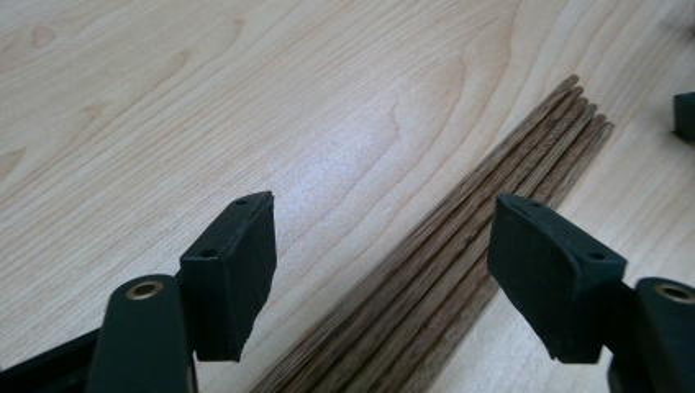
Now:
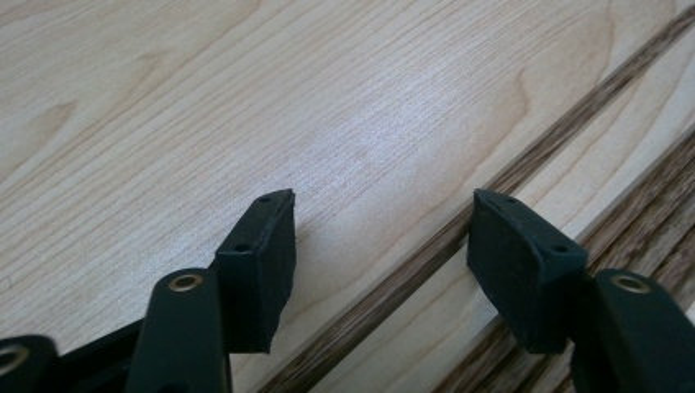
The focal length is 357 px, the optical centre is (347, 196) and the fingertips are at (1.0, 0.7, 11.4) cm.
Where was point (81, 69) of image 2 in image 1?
[29, 121]
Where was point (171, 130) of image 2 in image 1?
[110, 166]
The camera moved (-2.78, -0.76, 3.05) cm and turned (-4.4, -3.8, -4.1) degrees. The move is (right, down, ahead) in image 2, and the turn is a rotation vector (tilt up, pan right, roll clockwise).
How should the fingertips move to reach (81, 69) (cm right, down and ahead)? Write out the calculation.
In image 1: (29, 121)
Lens distortion: small, but the point shifts too little to triangulate reliably
Depth ≈ 13.2 cm
Right of the camera ≈ -10.0 cm
Down from the camera ≈ -4.8 cm
Offset = (right, down, depth) − fingertips = (-10.0, -4.8, 13.2) − (1.0, 0.7, 11.4) = (-11.0, -5.5, 1.8) cm
Would closing now pinch that exact spot? no
